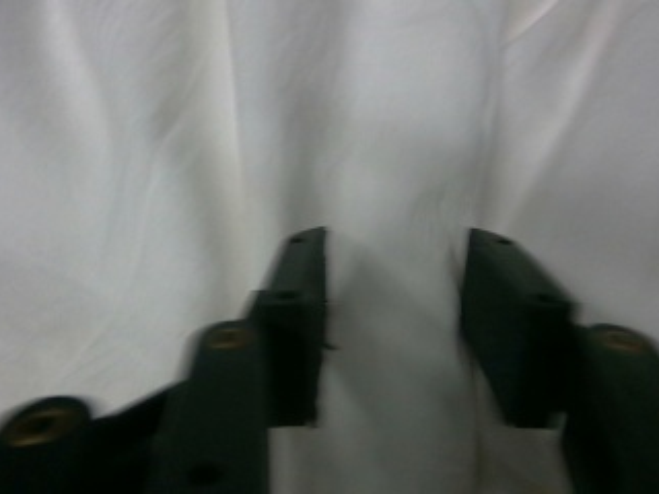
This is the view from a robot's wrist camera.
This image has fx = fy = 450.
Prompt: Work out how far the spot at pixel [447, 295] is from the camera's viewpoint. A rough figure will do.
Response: About 11 centimeters.

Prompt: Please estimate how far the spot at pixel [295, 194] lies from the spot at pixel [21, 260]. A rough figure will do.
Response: 10 centimeters or so.

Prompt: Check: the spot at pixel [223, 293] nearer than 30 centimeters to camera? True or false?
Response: true

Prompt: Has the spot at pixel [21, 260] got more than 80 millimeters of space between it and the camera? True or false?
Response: true

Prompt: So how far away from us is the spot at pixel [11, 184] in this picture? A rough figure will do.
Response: 17 centimeters, roughly.

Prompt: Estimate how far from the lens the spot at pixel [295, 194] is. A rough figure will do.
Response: Looks like 13 centimeters.

